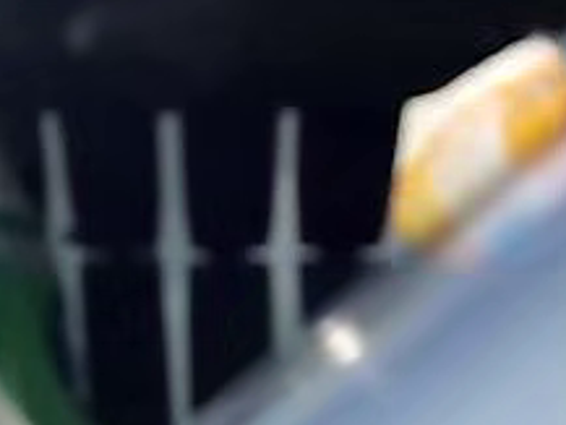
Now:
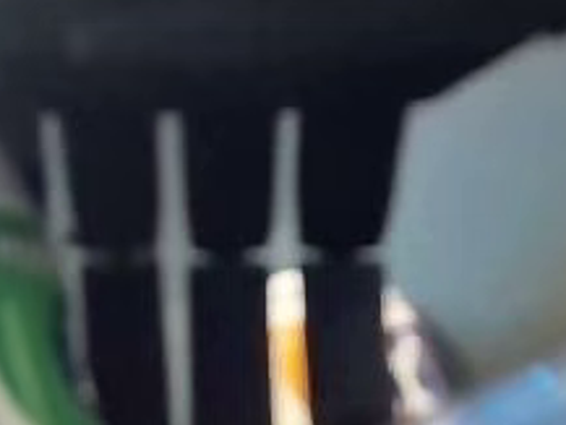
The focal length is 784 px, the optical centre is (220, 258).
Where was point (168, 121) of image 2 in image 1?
on the gripper
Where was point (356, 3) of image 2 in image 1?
on the gripper
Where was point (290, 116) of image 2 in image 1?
on the gripper
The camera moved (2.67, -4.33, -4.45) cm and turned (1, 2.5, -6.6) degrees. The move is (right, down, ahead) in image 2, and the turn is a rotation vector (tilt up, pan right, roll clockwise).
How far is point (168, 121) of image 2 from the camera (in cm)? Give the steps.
Same point in image 1: it moves with the camera, so can't triangulate
Estimated depth ≈ 8.1 cm
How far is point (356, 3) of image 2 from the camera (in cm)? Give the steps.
Same point in image 1: it moves with the camera, so can't triangulate
Estimated depth ≈ 6.5 cm
